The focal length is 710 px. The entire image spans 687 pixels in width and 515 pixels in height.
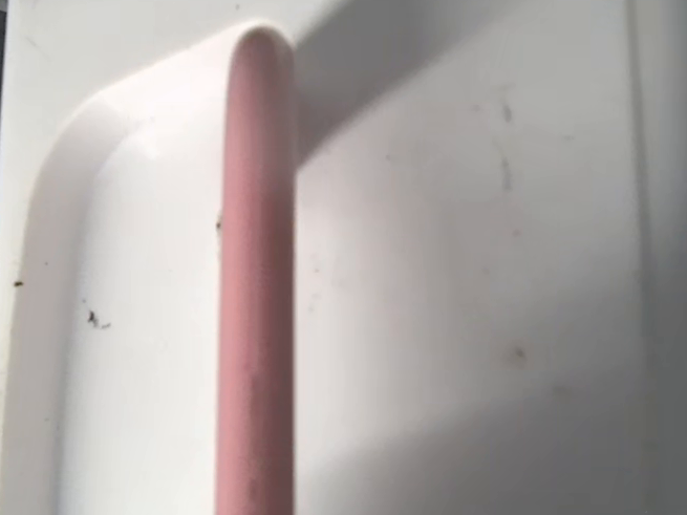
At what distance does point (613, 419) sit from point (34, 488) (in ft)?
0.342

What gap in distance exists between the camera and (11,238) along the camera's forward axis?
13.5cm

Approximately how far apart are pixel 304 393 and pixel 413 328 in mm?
20

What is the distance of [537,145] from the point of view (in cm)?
9.6

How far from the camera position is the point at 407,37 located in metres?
0.106

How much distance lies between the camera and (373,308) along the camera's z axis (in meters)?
0.105

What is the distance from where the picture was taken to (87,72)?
13.5cm

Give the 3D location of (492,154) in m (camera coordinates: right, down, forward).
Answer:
(0.019, -0.013, 0.099)

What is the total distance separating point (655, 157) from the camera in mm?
90

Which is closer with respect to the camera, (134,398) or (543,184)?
(543,184)

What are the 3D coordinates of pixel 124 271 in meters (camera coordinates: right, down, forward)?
(-0.043, 0.003, 0.131)

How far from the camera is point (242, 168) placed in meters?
0.080

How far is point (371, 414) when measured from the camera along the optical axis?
0.103m

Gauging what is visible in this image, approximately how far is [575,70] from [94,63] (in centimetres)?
8.8

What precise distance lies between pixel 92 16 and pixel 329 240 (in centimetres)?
6.9

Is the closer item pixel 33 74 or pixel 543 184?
pixel 543 184

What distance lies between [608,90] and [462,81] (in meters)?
0.019

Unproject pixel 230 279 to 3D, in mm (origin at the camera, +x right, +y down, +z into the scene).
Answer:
(-13, 2, 77)

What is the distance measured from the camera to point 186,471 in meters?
0.118

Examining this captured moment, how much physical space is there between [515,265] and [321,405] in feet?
0.112
